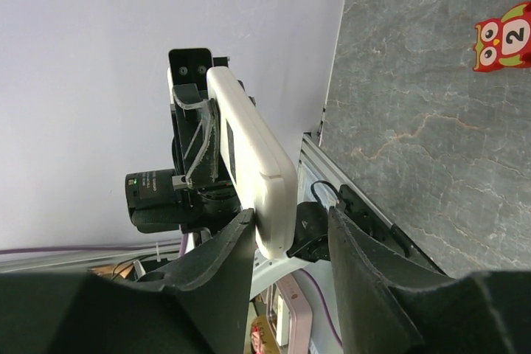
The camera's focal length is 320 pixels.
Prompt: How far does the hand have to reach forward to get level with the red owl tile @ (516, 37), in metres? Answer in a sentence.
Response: The along-axis distance from the fingertips to the red owl tile @ (516, 37) works out to 0.200 m.

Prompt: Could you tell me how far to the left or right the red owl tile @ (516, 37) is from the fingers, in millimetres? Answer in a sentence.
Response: The arm's lateral step to align the jaws with the red owl tile @ (516, 37) is 204 mm right.

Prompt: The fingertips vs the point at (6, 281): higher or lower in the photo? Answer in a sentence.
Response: In the photo, the fingertips appear higher than the point at (6, 281).

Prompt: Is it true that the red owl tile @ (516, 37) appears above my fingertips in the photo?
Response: Yes.

